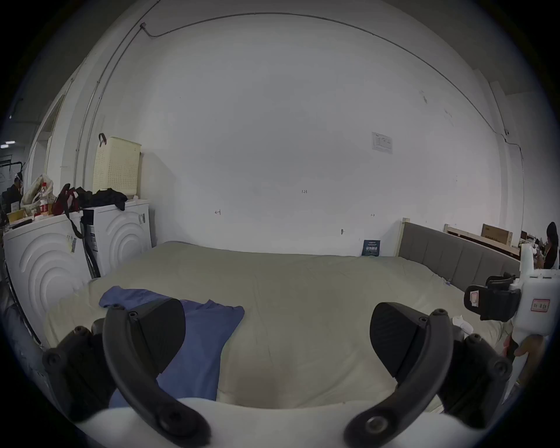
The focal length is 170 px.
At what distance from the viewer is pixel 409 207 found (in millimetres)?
1258

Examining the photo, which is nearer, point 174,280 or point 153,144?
point 174,280

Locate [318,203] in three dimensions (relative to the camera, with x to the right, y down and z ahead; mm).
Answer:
(289, -162, 1233)

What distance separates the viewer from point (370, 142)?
115.6cm

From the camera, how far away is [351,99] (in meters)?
1.08

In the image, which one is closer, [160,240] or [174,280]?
[174,280]

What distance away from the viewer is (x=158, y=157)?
44.03 inches

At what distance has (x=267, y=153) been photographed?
115.8 centimetres

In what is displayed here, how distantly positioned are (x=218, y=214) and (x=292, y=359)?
1.10 meters

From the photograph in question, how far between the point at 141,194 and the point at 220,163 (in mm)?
845

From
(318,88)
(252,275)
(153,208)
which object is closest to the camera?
(252,275)

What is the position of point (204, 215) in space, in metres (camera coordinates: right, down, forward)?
(-0.605, -0.069, 1.222)

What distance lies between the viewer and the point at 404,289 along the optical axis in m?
0.69

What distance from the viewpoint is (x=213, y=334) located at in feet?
1.32

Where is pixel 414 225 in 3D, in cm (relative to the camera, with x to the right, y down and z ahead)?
(110.3, 0.5, 107.4)

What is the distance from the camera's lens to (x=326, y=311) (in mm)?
573

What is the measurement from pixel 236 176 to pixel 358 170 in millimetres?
960

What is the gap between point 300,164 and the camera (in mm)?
1179

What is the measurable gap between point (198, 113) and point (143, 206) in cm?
88.3

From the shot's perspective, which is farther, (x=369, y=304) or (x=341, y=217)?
(x=341, y=217)

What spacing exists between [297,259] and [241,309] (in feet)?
2.08

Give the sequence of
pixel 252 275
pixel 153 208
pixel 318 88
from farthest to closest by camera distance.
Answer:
pixel 153 208 → pixel 318 88 → pixel 252 275

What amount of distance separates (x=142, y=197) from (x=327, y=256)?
5.578 feet
